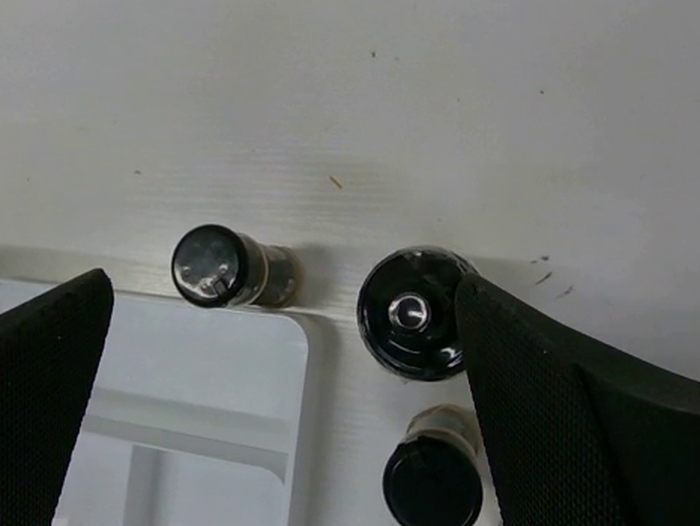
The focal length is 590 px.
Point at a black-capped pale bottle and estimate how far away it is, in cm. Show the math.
Position in the image: (433, 484)
Opposite edges: (383, 473), (478, 473)
Size in pixels = 478 - 383 = 95 px
Real size ≈ 3.9 cm
Distance from the camera = focal length × real size / size in pixels = 590 × 3.9 / 95 = 24.2 cm
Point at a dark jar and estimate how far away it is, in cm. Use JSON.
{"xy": [227, 268], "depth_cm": 28.7}
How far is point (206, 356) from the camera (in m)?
0.388
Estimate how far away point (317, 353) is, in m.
0.359
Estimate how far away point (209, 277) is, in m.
0.288
